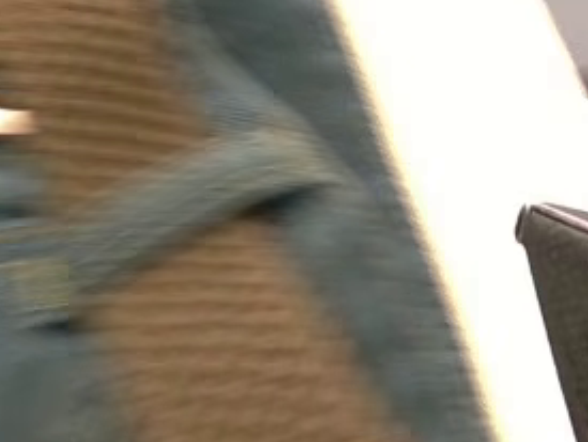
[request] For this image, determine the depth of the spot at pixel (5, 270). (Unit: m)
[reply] 0.144 meters or so.
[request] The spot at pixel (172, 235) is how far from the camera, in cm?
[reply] It's 14.7 centimeters away.
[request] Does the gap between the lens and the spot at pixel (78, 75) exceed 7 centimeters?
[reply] Yes
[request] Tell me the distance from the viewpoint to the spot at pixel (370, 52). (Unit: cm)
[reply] The camera is 22.1 centimeters from the spot at pixel (370, 52).
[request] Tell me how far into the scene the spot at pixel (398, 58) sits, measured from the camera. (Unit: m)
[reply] 0.224 meters from the camera.
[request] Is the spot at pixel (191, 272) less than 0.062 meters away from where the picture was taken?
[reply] No
